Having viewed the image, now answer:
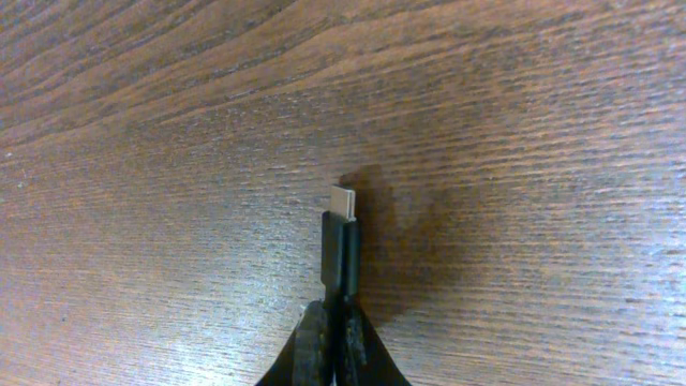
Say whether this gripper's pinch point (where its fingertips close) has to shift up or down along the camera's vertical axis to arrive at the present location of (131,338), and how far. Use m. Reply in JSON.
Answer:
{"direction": "down", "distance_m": 0.032}

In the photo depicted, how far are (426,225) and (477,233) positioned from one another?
0.011 metres

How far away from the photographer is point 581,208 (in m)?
0.066

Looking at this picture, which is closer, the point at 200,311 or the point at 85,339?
the point at 200,311

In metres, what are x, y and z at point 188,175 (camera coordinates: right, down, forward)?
(-0.047, -0.005, 0.108)

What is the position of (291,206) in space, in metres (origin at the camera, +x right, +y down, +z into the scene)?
(-0.013, 0.004, 0.095)

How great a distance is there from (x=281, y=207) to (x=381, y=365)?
5.0 cm

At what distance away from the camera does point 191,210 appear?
113mm

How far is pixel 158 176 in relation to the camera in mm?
114

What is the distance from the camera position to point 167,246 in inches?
4.87

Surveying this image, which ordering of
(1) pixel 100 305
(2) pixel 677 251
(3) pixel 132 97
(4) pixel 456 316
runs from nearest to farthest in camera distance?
(2) pixel 677 251, (4) pixel 456 316, (3) pixel 132 97, (1) pixel 100 305

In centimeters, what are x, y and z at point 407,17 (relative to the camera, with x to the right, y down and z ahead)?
(1.3, -3.4, 6.8)

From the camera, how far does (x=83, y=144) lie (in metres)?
0.126

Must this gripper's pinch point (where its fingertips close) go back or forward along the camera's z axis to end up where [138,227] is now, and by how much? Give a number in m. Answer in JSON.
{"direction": "forward", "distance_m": 0.033}

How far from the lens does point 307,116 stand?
0.277 feet

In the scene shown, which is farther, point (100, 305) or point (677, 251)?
point (100, 305)

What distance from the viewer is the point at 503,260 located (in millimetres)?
76

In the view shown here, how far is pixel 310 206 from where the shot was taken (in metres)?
0.092

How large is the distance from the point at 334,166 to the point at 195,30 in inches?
2.02

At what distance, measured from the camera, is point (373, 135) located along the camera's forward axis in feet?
0.259

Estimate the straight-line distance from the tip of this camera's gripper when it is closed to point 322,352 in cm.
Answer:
2.5

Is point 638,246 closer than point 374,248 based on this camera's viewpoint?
Yes

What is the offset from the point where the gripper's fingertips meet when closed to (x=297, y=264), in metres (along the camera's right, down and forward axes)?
(-0.012, -0.014, 0.006)

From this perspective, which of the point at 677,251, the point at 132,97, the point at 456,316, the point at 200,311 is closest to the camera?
the point at 677,251

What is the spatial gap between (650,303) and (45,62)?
18.4 centimetres

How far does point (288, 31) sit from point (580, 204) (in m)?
0.071

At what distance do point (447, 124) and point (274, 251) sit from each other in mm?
61
